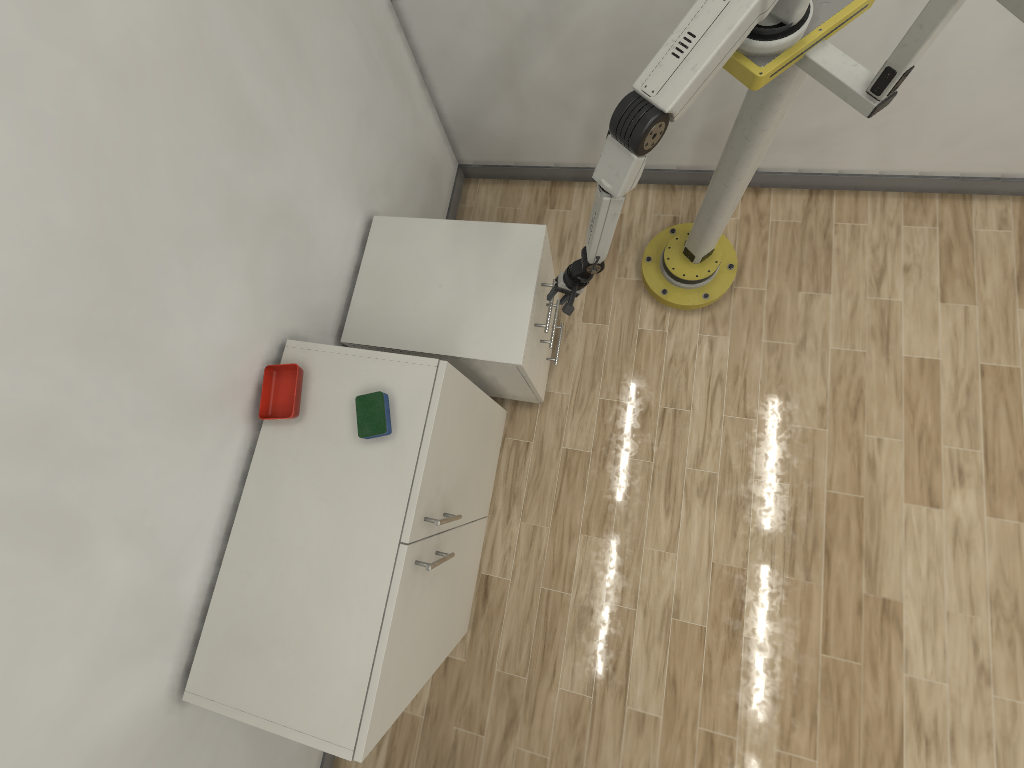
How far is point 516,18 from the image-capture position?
1261 mm

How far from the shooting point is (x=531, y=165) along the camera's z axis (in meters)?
1.86

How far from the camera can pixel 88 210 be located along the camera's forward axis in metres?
0.63

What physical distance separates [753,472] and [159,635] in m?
1.71

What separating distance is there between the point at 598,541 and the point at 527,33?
67.22 inches

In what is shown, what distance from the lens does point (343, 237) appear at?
121.0 cm

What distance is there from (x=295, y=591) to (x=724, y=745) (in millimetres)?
1424

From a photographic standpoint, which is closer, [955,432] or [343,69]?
[343,69]

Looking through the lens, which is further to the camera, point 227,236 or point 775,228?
point 775,228

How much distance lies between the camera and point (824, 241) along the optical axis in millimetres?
1639

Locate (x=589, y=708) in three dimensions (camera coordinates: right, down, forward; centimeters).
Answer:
(26.5, 111.0, 143.2)

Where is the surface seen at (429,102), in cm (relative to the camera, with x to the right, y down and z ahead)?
(-31.4, -107.2, 159.5)

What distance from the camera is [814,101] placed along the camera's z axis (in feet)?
4.43

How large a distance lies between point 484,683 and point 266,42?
1.95 metres

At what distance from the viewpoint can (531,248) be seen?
118.9cm

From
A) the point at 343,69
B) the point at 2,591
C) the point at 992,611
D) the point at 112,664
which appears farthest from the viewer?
the point at 992,611

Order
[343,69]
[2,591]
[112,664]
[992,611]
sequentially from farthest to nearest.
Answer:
[992,611], [343,69], [112,664], [2,591]

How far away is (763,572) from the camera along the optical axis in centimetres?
143.0

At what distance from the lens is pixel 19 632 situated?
2.019 feet

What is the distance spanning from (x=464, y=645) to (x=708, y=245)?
169.4cm

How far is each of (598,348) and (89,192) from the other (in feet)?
4.81

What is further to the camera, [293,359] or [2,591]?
[293,359]

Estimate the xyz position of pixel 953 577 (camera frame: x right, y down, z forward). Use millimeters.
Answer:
(1407, 617, 1335)
